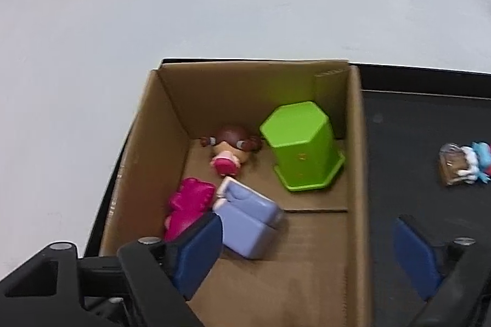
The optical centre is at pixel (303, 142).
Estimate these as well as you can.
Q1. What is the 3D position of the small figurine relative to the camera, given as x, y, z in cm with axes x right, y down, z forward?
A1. 13.8, 3.4, 31.7

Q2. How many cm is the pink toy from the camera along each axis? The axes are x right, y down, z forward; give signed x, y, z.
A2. -8.8, 6.0, 29.6

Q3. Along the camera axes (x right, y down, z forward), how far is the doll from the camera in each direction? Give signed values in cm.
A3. -5.9, 2.0, 33.0

